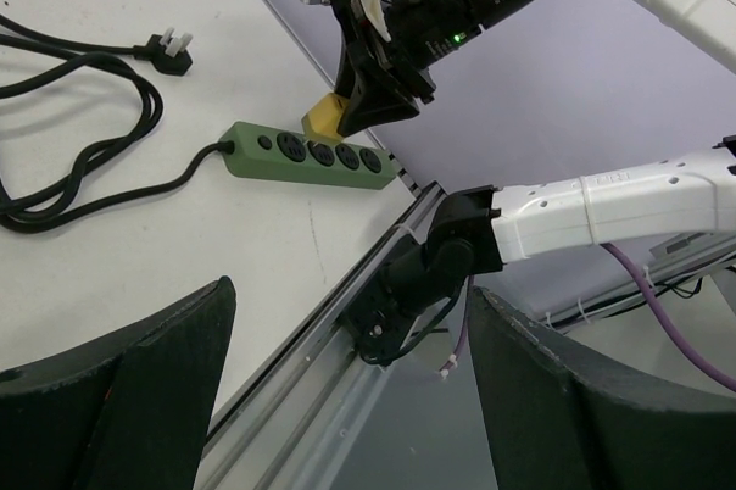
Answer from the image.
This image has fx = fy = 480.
(1) If this photo were flipped horizontally, would the yellow plug near (x=319, y=123) appear on the right or left side of the gripper?
Solution: right
(2) For the quickest grab of the black plug near (x=166, y=51), should the gripper parked at the left or right edge of the picture be used?
Solution: left
(3) From the camera's angle, does the yellow plug near (x=319, y=123) head right if it's pushed away from the black plug near (x=166, y=51)?
Solution: yes
